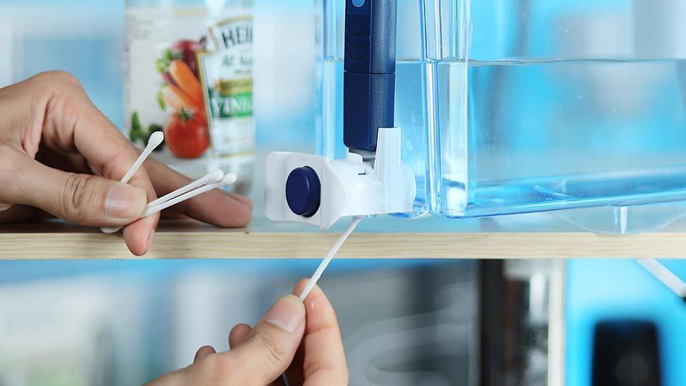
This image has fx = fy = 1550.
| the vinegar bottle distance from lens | 32.7 inches |
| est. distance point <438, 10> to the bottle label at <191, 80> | 6.0 inches |
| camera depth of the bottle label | 32.7 inches |
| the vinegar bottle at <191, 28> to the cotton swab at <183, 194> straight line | 4.3 inches |
